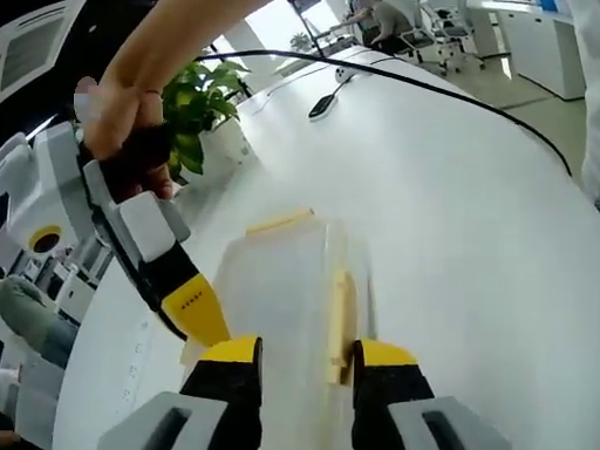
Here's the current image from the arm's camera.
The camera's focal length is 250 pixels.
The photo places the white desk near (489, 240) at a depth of 16.1 cm.
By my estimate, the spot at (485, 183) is 19.6 cm from the camera.
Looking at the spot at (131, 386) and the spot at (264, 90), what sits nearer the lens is the spot at (131, 386).
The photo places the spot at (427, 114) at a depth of 32.8 cm.
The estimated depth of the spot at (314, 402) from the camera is 14.7 cm.
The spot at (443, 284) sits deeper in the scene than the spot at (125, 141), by 3.1 cm.
